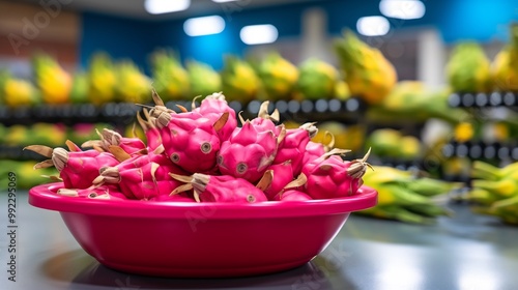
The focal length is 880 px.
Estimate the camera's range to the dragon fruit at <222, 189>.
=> 108.8 centimeters
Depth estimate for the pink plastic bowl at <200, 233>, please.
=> 108.4 centimeters
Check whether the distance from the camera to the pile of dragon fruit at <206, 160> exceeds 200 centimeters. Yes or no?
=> no
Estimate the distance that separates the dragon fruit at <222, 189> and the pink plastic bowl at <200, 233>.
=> 6.1 centimeters
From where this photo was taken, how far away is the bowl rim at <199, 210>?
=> 105.8 centimeters
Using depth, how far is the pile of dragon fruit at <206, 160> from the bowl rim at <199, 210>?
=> 8.5 centimeters
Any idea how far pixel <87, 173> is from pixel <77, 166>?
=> 1.7 centimeters
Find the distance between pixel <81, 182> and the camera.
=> 117.0 centimeters
